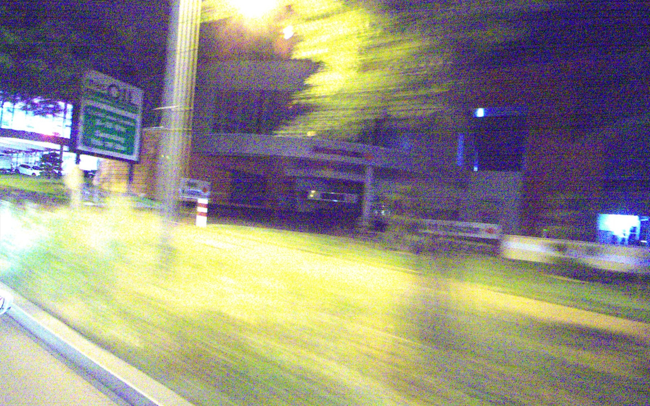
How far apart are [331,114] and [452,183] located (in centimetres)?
126

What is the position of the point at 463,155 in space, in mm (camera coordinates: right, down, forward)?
(13407, -5326, 32564)

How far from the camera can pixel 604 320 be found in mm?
5626

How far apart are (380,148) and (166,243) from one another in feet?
73.8

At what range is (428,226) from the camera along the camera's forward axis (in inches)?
112

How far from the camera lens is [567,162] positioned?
107ft

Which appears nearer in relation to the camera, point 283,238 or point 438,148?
point 438,148

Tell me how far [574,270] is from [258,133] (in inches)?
830

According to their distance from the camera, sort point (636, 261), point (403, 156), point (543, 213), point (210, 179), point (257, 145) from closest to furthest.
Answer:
1. point (636, 261)
2. point (257, 145)
3. point (403, 156)
4. point (210, 179)
5. point (543, 213)

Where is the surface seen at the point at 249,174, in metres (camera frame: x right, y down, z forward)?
(-7.57, -3.57, 32.73)

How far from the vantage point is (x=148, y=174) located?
76.5 ft

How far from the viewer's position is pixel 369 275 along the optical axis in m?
7.12

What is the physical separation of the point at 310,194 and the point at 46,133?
3942cm

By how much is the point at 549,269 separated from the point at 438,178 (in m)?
8.84

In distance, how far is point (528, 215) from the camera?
3389cm

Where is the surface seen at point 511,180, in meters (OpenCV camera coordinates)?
(19.29, -3.14, 34.88)

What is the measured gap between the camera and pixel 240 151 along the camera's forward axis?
25.1m

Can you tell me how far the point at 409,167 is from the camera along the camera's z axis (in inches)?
1056

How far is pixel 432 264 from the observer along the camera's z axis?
9.10 ft

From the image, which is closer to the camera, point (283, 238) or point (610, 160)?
point (283, 238)

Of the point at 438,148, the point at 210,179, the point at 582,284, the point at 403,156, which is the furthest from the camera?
the point at 210,179

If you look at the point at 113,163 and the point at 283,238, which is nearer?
the point at 283,238

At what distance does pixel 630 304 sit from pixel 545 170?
3154cm
